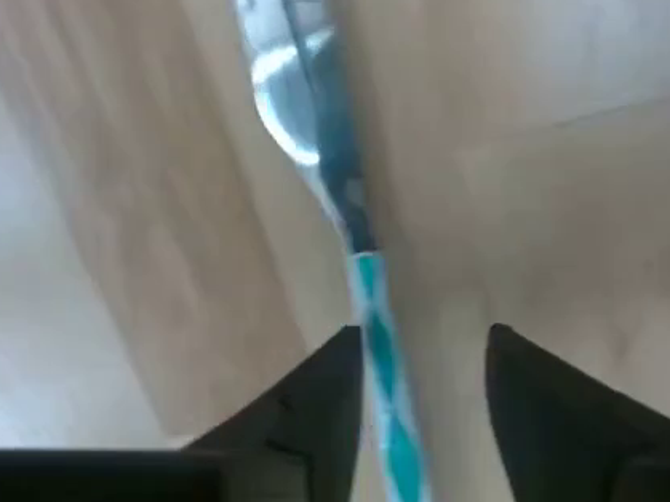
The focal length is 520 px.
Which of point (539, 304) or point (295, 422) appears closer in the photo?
point (295, 422)

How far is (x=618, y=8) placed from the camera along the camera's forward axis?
89 mm

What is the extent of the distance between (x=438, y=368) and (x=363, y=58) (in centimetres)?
7.0

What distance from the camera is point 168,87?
10.9cm

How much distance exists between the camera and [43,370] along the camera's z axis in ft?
0.46

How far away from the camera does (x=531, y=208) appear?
104 millimetres

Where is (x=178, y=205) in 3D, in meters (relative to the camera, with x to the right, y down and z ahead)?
(-0.034, -0.010, 0.118)

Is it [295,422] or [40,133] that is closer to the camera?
[295,422]

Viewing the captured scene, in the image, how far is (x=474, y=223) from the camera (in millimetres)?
107

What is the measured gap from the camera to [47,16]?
10.9 cm

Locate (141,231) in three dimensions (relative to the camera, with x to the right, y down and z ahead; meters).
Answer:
(-0.044, -0.004, 0.122)

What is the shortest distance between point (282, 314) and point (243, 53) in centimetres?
5.7

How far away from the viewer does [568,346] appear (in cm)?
11.2

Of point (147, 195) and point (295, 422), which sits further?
point (147, 195)

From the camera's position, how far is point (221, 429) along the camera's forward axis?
0.07 metres

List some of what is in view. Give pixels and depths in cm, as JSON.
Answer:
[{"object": "teal-and-white handle", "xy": [376, 325], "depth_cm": 11.8}]

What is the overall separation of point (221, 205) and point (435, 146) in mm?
48
